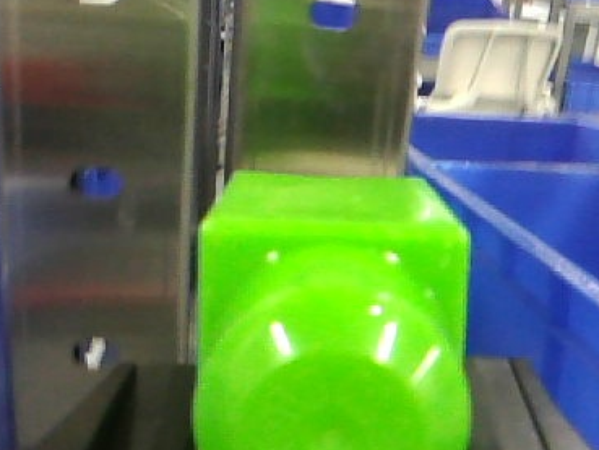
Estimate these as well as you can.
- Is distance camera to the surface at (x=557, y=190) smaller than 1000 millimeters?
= Yes
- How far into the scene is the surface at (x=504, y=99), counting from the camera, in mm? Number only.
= 1892
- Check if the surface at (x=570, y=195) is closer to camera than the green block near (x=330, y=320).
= No
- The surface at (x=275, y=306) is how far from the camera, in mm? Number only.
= 89
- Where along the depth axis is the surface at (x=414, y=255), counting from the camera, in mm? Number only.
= 100
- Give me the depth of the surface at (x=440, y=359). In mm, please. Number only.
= 89
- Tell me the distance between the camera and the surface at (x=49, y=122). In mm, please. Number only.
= 197
